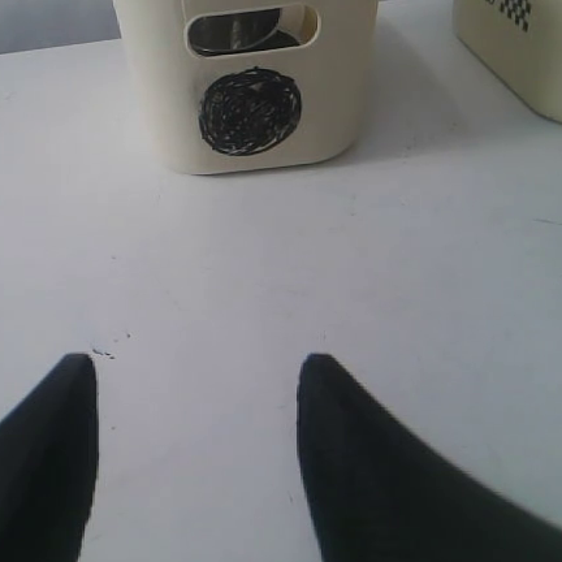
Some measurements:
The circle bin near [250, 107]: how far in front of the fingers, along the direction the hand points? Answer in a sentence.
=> The circle bin near [250, 107] is 0.307 metres ahead.
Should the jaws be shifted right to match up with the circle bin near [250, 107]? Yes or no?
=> Yes
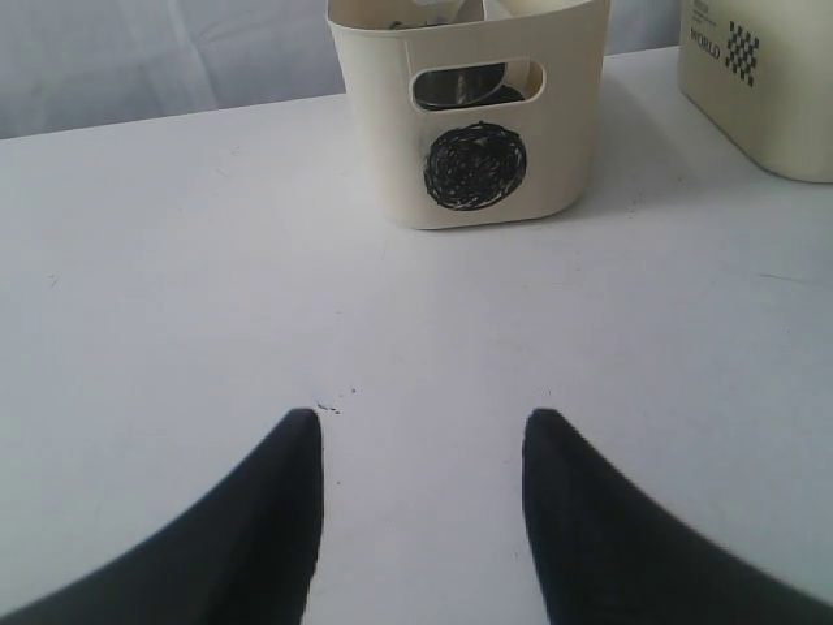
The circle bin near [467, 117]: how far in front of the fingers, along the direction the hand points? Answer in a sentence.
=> The circle bin near [467, 117] is 0.295 metres ahead.
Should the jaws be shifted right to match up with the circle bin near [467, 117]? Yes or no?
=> Yes
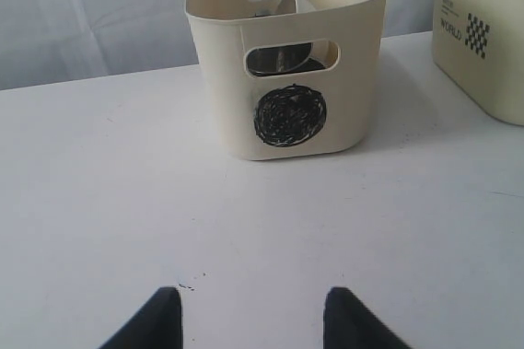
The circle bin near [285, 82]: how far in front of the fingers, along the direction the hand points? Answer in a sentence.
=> The circle bin near [285, 82] is 0.271 metres ahead.
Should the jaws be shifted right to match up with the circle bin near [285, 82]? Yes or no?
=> Yes
